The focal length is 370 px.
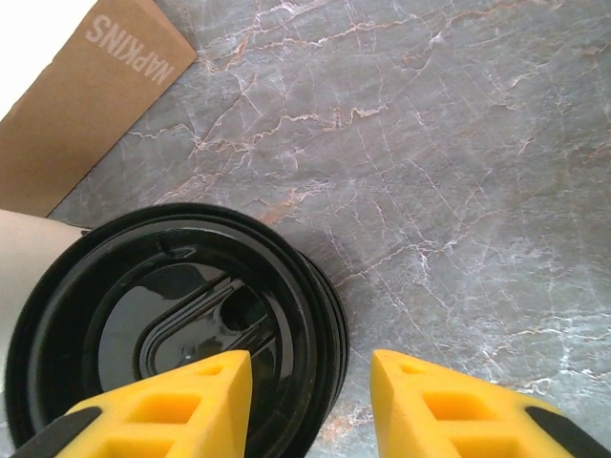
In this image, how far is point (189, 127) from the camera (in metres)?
0.195

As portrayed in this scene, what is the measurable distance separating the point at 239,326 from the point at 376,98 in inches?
4.53

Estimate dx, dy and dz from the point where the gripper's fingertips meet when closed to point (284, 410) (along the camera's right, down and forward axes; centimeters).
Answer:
(-0.8, 2.0, 1.7)

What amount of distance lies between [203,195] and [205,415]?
142 mm

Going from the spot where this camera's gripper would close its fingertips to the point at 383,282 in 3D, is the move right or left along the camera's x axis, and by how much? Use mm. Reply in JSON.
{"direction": "right", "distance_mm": 32}

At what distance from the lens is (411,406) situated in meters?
0.064

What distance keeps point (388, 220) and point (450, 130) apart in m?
0.047

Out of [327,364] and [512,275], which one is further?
[512,275]

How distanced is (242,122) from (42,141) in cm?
9.3

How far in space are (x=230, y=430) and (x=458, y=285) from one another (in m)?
0.113

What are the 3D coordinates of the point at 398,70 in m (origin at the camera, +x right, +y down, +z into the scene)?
(0.040, -0.070, 0.167)

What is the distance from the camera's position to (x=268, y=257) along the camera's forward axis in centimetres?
11.5

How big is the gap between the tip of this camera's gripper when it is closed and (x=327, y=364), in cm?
2.0

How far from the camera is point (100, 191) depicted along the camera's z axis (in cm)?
20.8

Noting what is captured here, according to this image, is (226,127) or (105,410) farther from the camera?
(226,127)

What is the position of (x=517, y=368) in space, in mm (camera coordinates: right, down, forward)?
(82, 56, 145)

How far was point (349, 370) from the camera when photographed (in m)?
0.163

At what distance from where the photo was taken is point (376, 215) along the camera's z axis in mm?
165

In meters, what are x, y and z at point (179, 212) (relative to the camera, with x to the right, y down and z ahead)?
(-0.040, -0.004, 0.115)

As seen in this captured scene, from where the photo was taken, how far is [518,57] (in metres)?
0.153

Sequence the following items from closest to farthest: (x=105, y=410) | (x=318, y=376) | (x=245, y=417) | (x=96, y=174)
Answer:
(x=105, y=410), (x=245, y=417), (x=318, y=376), (x=96, y=174)

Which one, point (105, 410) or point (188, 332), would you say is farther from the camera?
point (188, 332)

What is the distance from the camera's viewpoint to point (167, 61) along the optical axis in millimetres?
185

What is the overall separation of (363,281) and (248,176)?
7.5 cm

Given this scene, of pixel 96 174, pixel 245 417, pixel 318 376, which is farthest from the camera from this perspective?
pixel 96 174

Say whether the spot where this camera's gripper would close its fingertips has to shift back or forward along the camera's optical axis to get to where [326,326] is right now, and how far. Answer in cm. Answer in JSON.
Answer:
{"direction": "forward", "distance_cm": 2.0}

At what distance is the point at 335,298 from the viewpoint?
0.162 m
